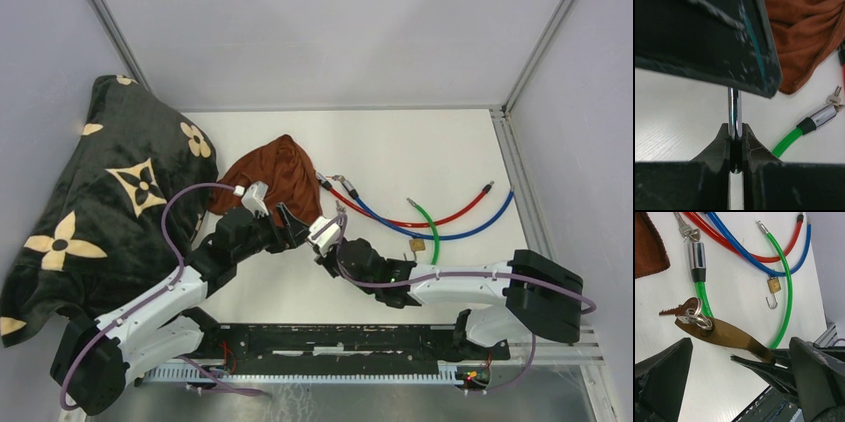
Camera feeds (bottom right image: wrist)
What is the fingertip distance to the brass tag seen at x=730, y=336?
Around 1.0 centimeters

